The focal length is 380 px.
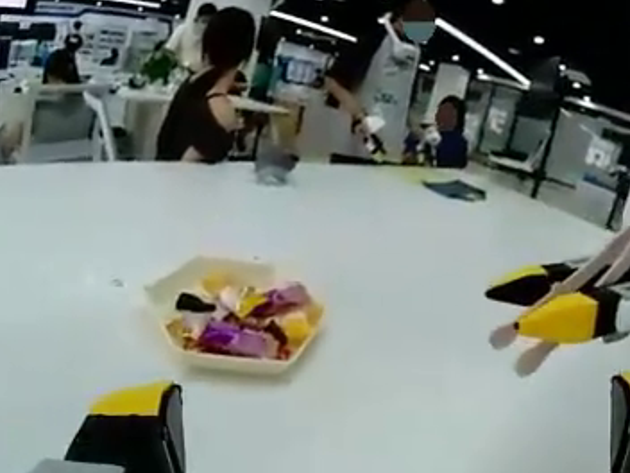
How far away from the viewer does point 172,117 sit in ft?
3.590

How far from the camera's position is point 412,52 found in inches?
56.97

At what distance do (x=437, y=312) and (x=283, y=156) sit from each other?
644 mm

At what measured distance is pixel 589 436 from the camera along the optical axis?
1.007 ft

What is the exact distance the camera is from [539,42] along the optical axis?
4.147m

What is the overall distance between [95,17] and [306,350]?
21.467ft

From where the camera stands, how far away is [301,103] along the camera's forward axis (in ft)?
15.060

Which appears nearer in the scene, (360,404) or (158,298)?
(360,404)

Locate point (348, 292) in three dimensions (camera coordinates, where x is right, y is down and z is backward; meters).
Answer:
(0.048, 0.085, -0.565)

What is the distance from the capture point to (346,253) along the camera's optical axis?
69.5 centimetres

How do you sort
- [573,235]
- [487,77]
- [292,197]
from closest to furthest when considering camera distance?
[292,197], [573,235], [487,77]

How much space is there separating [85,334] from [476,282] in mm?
645

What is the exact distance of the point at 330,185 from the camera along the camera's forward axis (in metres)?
1.114

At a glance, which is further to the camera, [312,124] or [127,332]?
[312,124]

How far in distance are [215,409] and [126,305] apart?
0.188 metres

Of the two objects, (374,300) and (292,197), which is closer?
(374,300)

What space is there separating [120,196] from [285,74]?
198.42 inches

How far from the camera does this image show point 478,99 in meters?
5.161

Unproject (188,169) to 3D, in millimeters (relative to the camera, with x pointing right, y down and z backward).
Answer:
(-352, -176, -995)

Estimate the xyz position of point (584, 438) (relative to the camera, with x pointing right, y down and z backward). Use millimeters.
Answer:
(288, 241, -305)

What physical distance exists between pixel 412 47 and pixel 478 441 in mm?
1530

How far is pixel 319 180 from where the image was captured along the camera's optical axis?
1158mm

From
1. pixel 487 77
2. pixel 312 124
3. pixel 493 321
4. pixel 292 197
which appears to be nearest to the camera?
pixel 493 321
